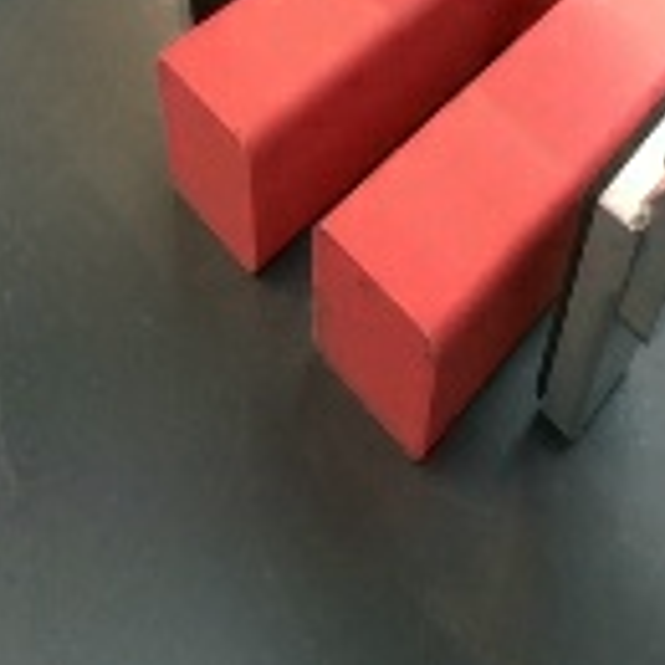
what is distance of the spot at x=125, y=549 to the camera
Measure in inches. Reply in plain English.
The camera sees the spot at x=125, y=549 at a depth of 4.7 inches.

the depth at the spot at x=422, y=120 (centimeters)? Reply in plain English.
The z-distance from the camera to the spot at x=422, y=120 is 15.8 centimeters.

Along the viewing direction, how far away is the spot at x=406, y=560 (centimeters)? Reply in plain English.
Seen from the camera, the spot at x=406, y=560 lies at a depth of 11.8 centimeters.

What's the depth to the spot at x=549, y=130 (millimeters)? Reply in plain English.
Measured from the camera, the spot at x=549, y=130 is 126 millimeters away.

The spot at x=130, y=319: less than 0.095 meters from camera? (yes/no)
no

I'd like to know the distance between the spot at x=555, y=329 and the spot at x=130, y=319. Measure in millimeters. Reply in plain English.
Straight-line distance, the spot at x=555, y=329 to the spot at x=130, y=319: 70 millimeters.

